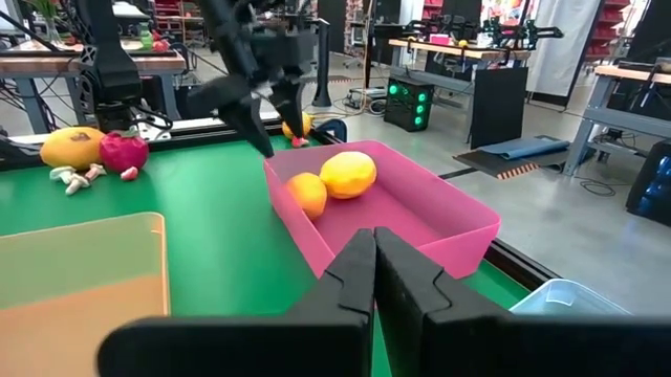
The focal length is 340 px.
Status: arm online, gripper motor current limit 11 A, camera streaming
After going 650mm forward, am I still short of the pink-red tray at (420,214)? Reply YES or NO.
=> NO
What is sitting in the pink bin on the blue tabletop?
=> Yellow-orange fruit, but the tabletop is green.
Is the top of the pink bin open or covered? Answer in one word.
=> Open
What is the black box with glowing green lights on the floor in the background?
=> It looks like a desktop computer tower.
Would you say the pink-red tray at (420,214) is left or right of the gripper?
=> right
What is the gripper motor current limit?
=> 11 A
